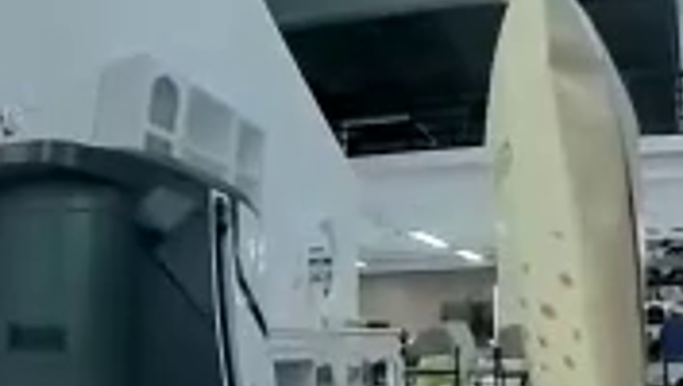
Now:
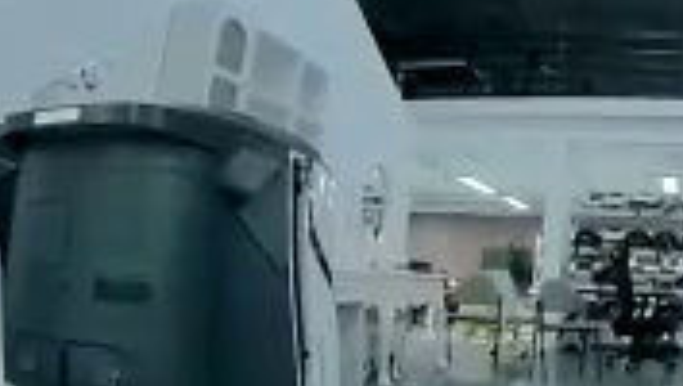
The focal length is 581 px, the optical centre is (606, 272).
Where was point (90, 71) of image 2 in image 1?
[8, 117]
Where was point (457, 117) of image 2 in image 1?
[402, 171]
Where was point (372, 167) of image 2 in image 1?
[317, 226]
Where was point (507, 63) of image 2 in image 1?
[451, 116]
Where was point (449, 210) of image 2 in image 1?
[403, 268]
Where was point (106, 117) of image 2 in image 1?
[19, 157]
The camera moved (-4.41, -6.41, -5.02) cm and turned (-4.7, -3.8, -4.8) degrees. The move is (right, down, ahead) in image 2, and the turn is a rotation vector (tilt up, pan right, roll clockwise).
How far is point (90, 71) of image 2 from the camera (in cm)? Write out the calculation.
Same point in image 1: (8, 117)
Lens distortion: too large to triangulate
Estimated depth: about 91.2 cm
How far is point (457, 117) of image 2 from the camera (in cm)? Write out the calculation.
Same point in image 1: (402, 171)
Lens distortion: too large to triangulate
Estimated depth: about 642.4 cm
